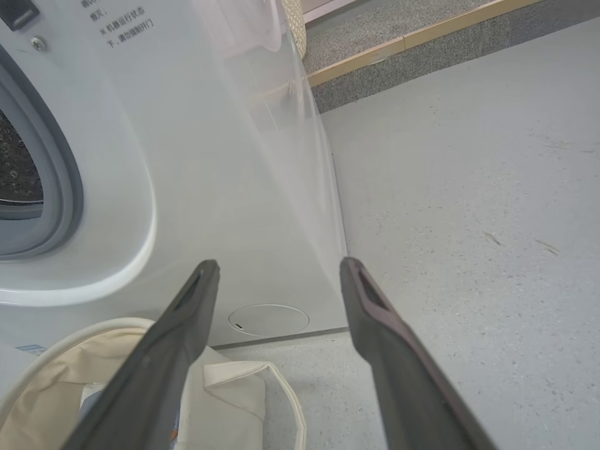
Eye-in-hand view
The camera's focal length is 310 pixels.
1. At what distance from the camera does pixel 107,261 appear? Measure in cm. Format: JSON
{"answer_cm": 34.0}
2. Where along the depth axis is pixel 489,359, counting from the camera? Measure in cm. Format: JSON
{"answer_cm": 38.2}
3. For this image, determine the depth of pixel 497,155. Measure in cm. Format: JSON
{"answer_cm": 56.4}
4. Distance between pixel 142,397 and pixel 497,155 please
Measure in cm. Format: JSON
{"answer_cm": 65.2}
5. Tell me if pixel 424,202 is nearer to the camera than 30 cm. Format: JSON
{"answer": false}
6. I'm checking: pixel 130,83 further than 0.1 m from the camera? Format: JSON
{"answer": true}
